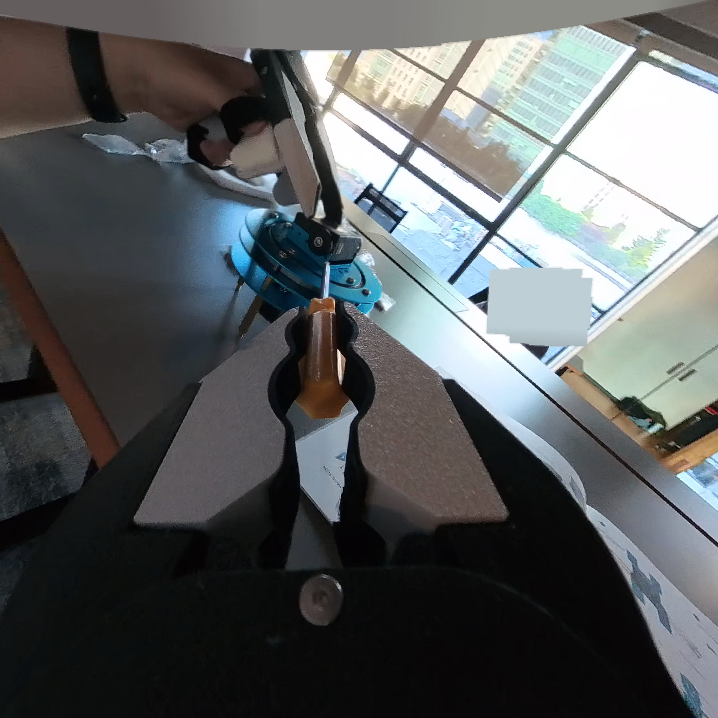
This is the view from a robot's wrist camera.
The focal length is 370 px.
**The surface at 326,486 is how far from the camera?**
about 22.2 cm

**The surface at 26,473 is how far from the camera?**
about 110.1 cm

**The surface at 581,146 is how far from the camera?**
about 311.9 cm

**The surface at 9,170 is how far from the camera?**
about 25.9 cm

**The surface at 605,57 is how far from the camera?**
about 291.9 cm

